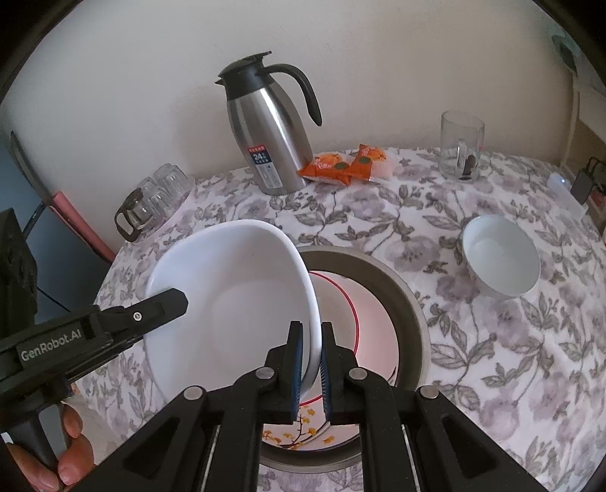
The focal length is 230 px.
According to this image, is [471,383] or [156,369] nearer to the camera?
[156,369]

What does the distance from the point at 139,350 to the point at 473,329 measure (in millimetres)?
517

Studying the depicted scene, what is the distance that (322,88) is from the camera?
38.6 centimetres

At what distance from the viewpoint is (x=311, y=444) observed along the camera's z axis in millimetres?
155

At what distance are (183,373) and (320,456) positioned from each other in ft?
0.414

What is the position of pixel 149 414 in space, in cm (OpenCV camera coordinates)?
(-25.3, 23.8, 25.1)

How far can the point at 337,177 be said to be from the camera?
0.386m

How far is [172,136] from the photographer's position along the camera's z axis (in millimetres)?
513

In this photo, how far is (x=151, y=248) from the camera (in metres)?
0.493

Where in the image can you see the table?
[511,360]

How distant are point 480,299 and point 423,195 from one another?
194 mm

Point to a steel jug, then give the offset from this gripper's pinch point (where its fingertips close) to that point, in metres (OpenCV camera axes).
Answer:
(265, 129), offset (-0.070, -0.265, 0.205)

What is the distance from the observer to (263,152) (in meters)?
0.361

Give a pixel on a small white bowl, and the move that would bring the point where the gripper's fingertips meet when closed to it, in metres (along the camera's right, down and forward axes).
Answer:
[499, 257], offset (0.258, -0.048, 0.105)

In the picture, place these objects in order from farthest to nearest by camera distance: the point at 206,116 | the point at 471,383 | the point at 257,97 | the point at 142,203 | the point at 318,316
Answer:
the point at 142,203 > the point at 206,116 > the point at 257,97 > the point at 471,383 > the point at 318,316

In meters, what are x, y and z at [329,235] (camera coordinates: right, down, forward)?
(0.033, -0.046, 0.348)

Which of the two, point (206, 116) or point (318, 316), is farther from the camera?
point (206, 116)

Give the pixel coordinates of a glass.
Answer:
[459, 148]

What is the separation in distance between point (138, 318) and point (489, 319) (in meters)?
0.329

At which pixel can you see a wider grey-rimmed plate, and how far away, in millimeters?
[408, 326], 188 millimeters

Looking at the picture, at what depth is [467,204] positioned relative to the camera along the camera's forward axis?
30.2 centimetres

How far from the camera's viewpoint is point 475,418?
6.12 inches
